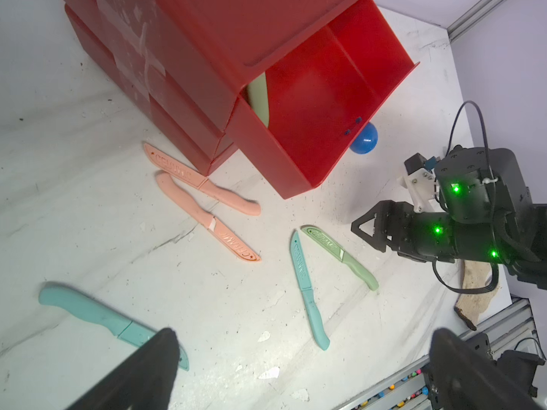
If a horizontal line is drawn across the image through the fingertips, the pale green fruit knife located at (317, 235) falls above it.
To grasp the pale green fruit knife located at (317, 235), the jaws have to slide right.
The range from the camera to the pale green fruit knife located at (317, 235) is 42 centimeters.
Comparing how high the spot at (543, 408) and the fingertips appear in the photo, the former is lower.
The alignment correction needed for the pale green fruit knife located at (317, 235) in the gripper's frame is 2 centimeters right and 15 centimeters down.
